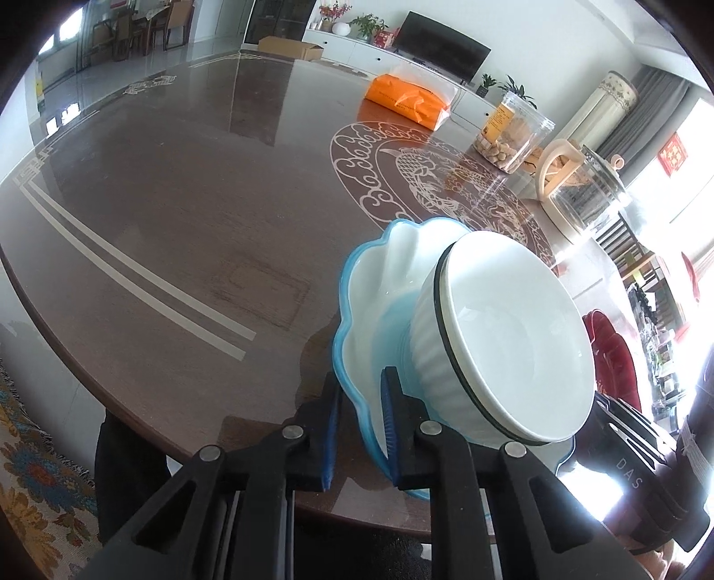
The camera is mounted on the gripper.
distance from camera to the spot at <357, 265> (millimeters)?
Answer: 132 millimeters
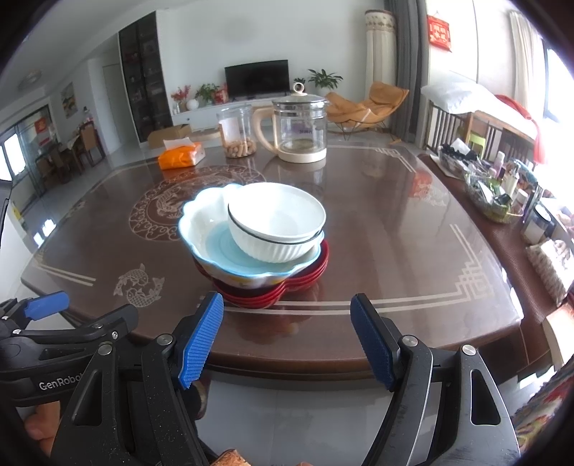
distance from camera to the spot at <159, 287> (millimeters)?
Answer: 308 millimeters
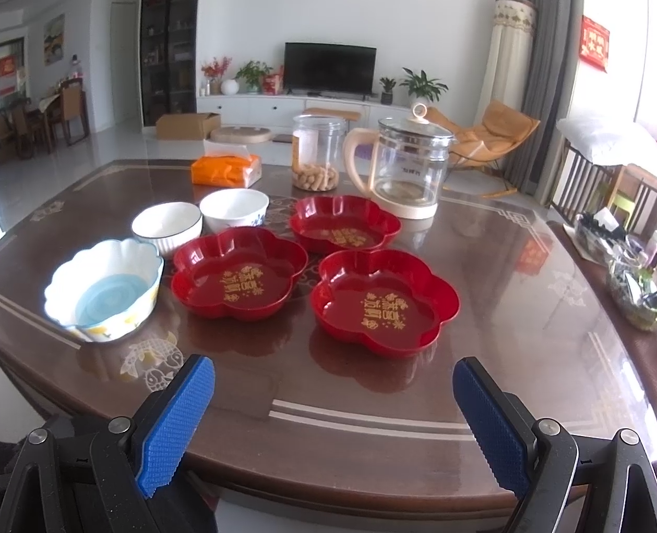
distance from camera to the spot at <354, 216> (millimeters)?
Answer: 583 millimeters
